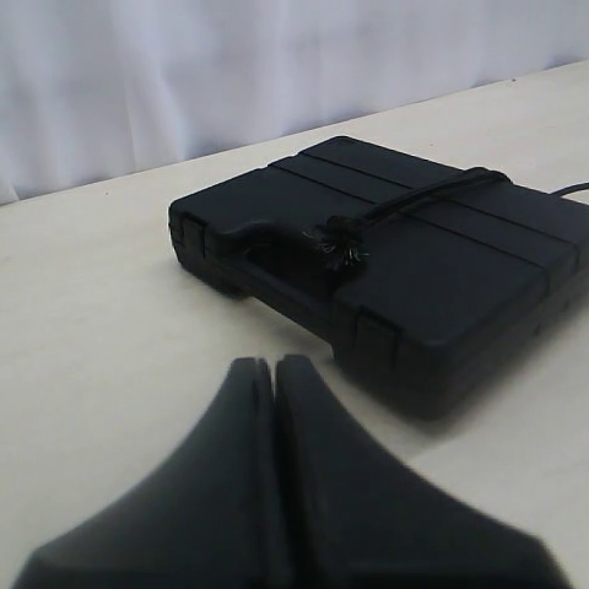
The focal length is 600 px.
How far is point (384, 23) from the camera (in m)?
0.742
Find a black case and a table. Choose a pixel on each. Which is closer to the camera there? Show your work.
Black case: at (455, 282), depth ≈ 35.7 cm
Table: at (27, 345), depth ≈ 43.8 cm
Comparison: 35.7 < 43.8
Closer to the camera: black case
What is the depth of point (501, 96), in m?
0.814
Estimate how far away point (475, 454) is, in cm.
33.1
